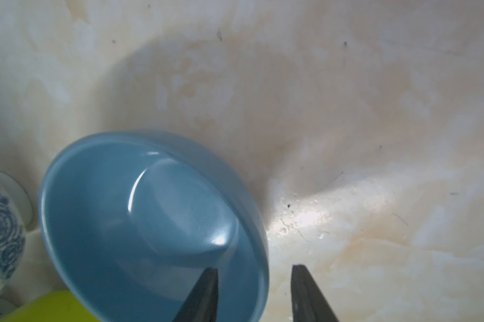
(1) Compute the distance from the fingertips to the plain blue bowl near (150, 212). (in cm) Tell me briefly.
Solution: Around 8.2 centimetres to the plain blue bowl near (150, 212).
